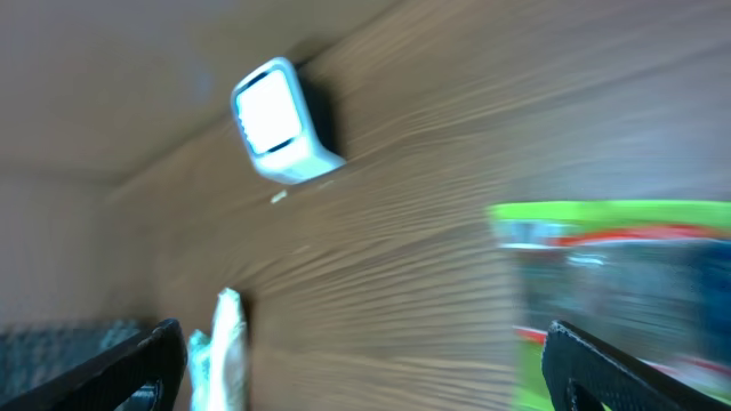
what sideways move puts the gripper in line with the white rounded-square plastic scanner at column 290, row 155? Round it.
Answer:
Left by 8 centimetres
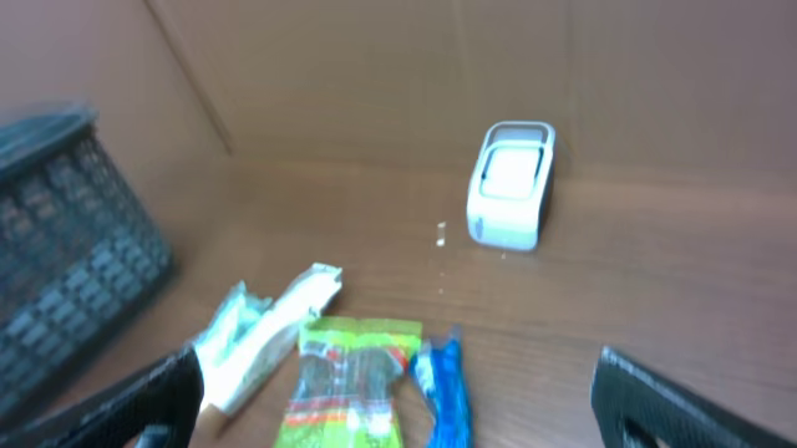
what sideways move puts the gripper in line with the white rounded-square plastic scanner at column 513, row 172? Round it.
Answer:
Right by 15 centimetres
